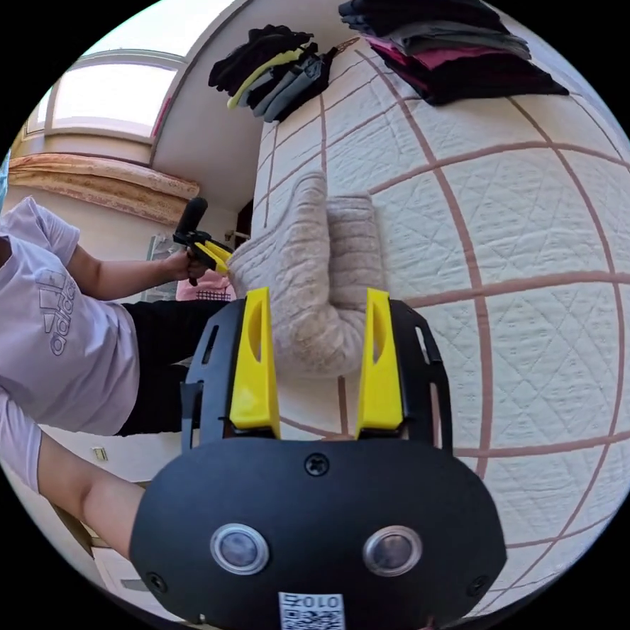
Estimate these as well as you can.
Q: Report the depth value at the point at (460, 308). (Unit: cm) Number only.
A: 14.8
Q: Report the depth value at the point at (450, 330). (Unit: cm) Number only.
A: 15.3
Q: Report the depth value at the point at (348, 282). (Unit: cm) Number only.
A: 19.7
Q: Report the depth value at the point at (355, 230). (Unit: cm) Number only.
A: 19.9
